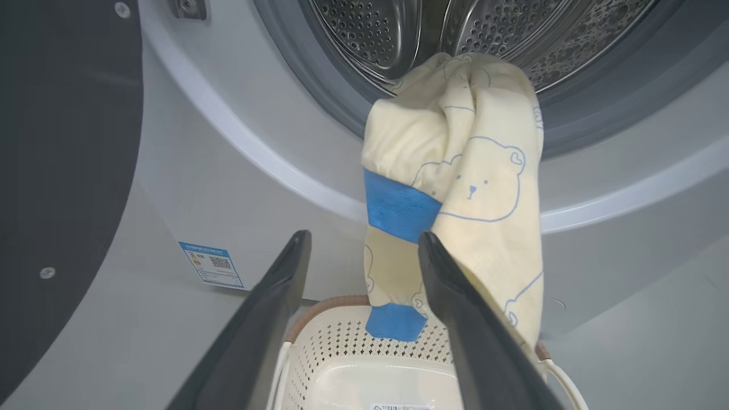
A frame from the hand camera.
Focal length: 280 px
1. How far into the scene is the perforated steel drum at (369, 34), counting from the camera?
Its depth is about 50.8 centimeters.
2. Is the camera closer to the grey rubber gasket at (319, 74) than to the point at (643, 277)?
Yes
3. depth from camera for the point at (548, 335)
The point at (548, 335) sits about 44.5 centimeters away.
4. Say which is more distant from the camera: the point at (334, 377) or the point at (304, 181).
The point at (334, 377) is more distant.
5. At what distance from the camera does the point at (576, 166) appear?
Looks like 23.5 centimeters.
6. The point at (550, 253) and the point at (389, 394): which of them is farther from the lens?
The point at (389, 394) sits farther back.
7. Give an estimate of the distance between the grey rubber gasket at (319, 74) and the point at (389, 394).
Looks like 39.2 centimeters.
